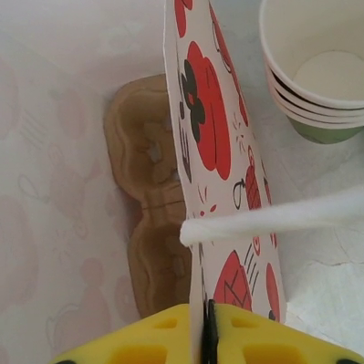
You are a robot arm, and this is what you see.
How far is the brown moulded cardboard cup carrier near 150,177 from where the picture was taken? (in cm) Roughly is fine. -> 32
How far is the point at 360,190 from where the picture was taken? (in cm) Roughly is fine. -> 29
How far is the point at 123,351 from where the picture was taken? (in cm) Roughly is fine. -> 7
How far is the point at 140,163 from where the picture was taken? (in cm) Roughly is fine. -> 32
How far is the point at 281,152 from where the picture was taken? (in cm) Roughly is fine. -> 32
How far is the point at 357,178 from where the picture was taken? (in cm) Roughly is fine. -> 30
